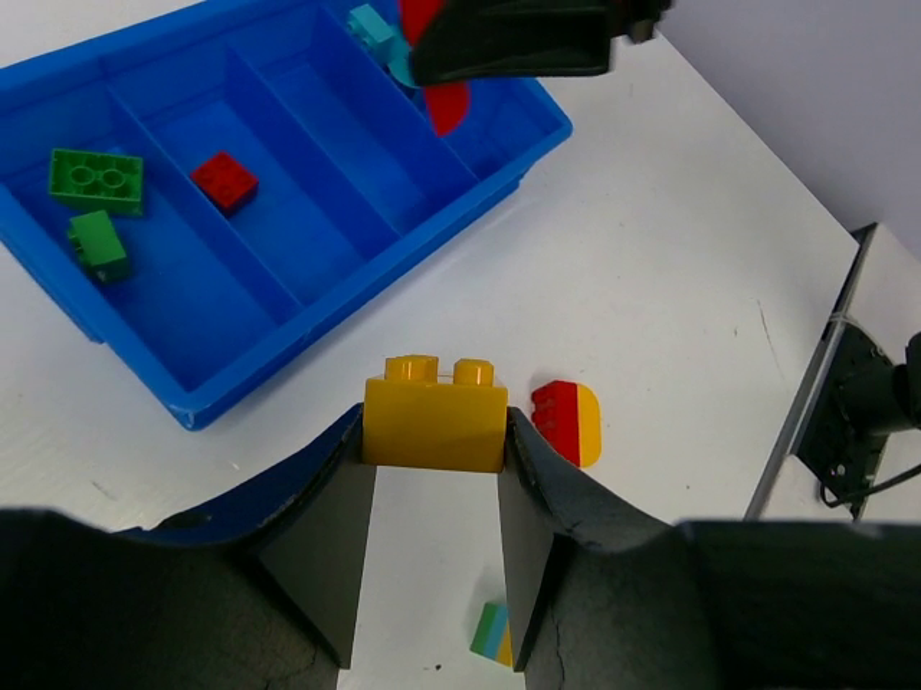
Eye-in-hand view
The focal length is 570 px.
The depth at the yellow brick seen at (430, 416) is 12.2 centimetres.
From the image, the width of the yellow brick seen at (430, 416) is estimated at 3.1 centimetres.
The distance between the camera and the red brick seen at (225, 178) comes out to 37.3 centimetres.
